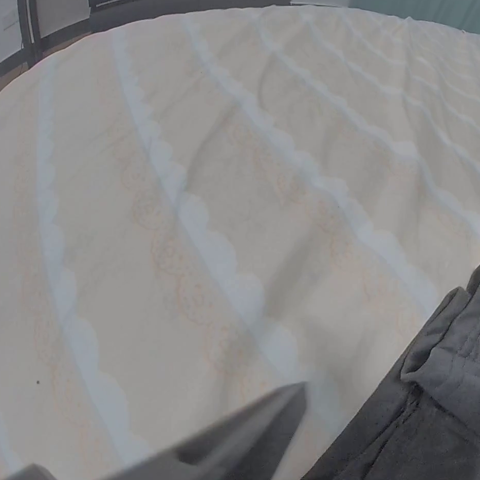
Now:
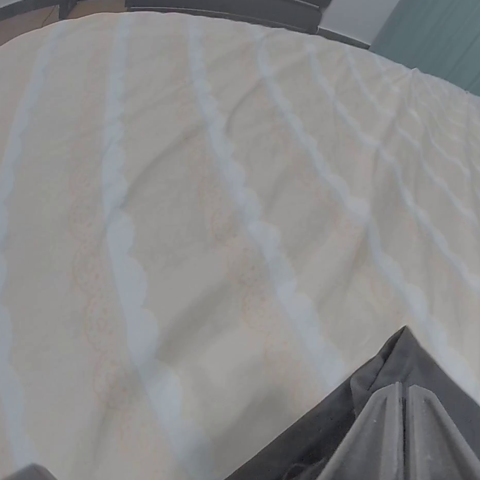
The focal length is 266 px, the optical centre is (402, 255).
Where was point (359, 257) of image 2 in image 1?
[420, 193]
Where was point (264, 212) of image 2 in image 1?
[323, 168]
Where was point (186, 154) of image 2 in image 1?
[231, 132]
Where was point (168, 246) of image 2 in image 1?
[244, 214]
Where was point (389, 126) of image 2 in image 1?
[404, 75]
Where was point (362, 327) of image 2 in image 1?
[440, 253]
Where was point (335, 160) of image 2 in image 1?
[369, 112]
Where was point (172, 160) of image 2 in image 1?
[219, 139]
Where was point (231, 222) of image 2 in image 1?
[296, 182]
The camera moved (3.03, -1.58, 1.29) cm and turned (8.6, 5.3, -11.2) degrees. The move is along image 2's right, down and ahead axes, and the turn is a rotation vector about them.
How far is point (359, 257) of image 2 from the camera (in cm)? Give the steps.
In image 1: (420, 193)
Lens distortion: small
Without the rotation = (420, 193) rotated by (-8.6, -5.3, 11.2) degrees = (403, 236)
Disparity in x = 403 - 359 = 44 px
Pixels from centre = 403 - 402 = 1 px
Depth = (focal length * move right - pixels from centre * move ahead) / disparity = (266 * 3.03 - 1 * 1.29) / 44 = (805.98 - 1.29) / 44 = 804.69 / 44 = 18.3 cm
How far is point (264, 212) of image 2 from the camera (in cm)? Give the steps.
In image 1: (323, 168)
Lens distortion: too large to triangulate
Estimated depth ~ 15.9 cm
